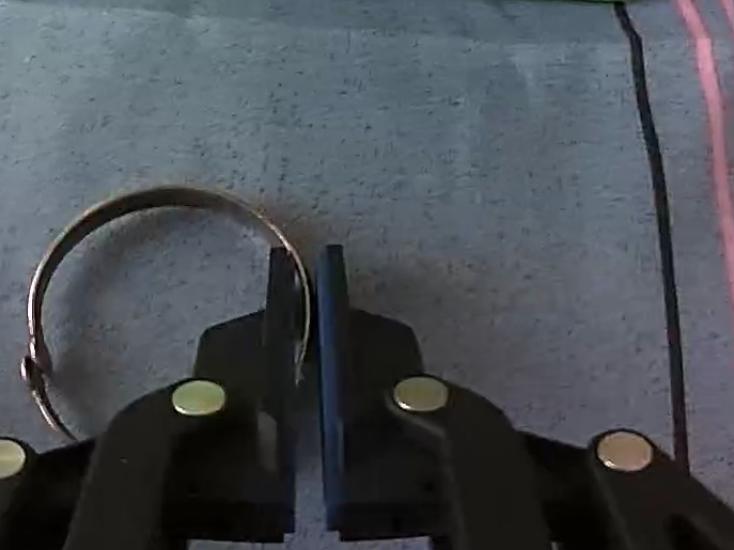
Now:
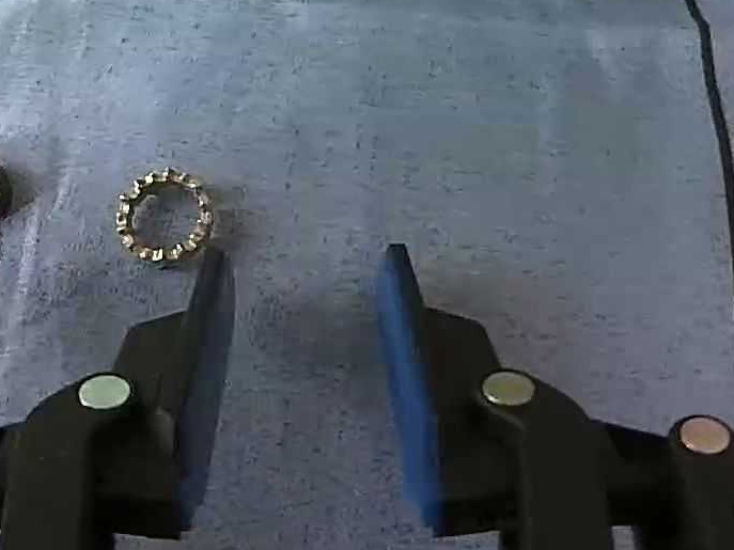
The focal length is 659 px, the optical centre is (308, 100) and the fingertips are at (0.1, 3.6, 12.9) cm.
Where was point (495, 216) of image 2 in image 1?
[405, 238]
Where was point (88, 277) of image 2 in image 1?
out of view
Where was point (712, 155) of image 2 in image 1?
[642, 173]
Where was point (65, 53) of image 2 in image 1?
out of view
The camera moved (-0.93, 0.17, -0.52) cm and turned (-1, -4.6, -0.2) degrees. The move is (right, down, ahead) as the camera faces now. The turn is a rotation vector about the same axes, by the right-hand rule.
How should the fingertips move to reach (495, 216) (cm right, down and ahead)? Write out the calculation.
In image 1: (405, 238)
Lens distortion: too large to triangulate
Estimated depth ≈ 14.0 cm
Right of the camera ≈ 4.1 cm
Down from the camera ≈ 2.6 cm
From the fingertips = (right, down, depth) - fingertips = (4.1, 2.6, 14.0) - (0.1, 3.6, 12.9) = (4.0, -1.0, 1.1) cm
Is that point where the fingertips would close? maybe
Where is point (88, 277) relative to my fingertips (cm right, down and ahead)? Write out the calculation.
In image 1: out of view, so can't triangulate
Estimated depth ≈ 13.8 cm
Right of the camera ≈ -4.9 cm
Down from the camera ≈ 4.0 cm
From the fingertips = (right, down, depth) - fingertips = (-4.9, 4.0, 13.8) - (0.1, 3.6, 12.9) = (-5.0, 0.4, 0.9) cm
Is that point where the fingertips would close? no
